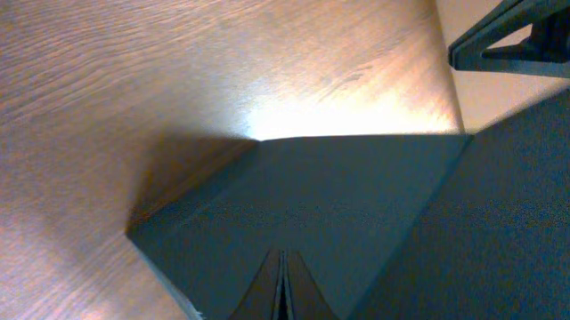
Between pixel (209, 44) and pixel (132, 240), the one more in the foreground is pixel (132, 240).
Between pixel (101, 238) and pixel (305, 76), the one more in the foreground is pixel (101, 238).
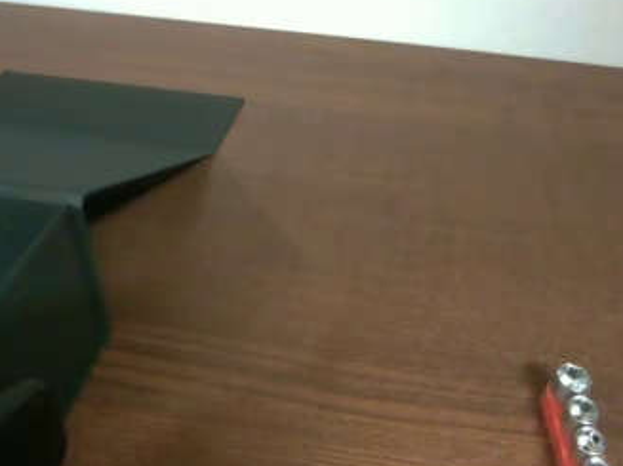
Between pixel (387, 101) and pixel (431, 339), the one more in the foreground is pixel (431, 339).
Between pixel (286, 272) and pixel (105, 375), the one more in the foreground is pixel (105, 375).
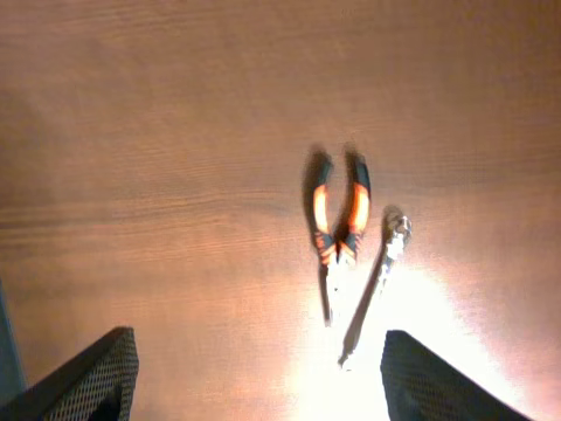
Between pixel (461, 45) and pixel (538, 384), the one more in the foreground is pixel (461, 45).
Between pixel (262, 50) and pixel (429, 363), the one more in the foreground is pixel (429, 363).
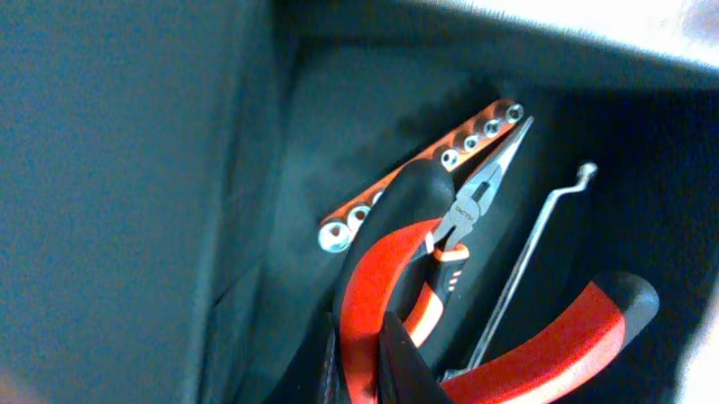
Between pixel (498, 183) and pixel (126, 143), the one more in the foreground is pixel (126, 143).
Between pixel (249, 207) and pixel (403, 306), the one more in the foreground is pixel (249, 207).
